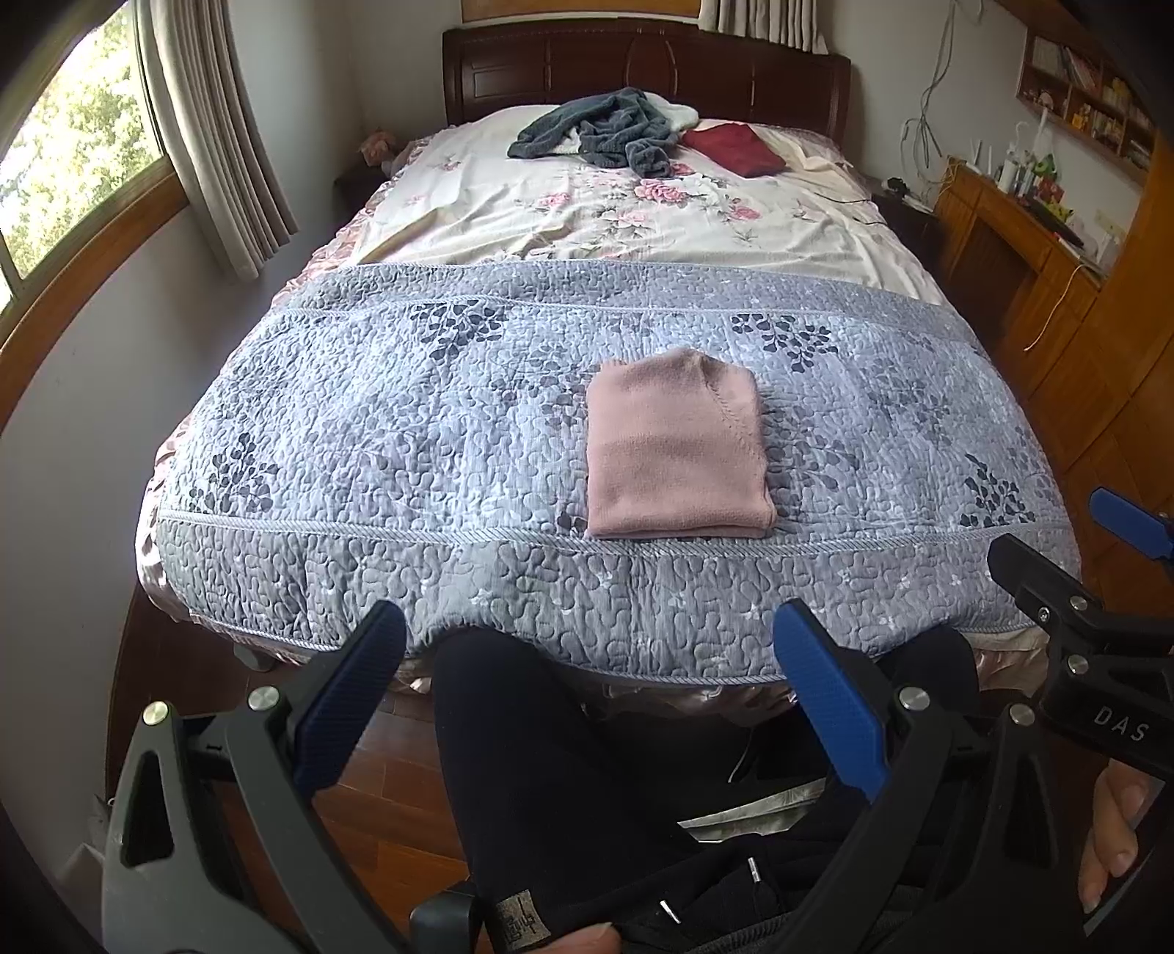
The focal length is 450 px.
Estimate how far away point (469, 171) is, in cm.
116.1
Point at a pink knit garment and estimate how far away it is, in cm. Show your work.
Location: (674, 425)
Edges: (587, 443), (762, 442)
Size in the image = sqrt((762 - 587)**2 + (443 - 442)**2) = 175 px
Actual size ~ 22.2 cm
Depth = focal length * actual size / size in the image = 450 * 22.2 / 175 = 57.1 cm
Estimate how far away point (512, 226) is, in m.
0.956
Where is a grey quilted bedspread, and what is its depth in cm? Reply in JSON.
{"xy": [393, 435], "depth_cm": 59.2}
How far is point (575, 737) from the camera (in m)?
0.360
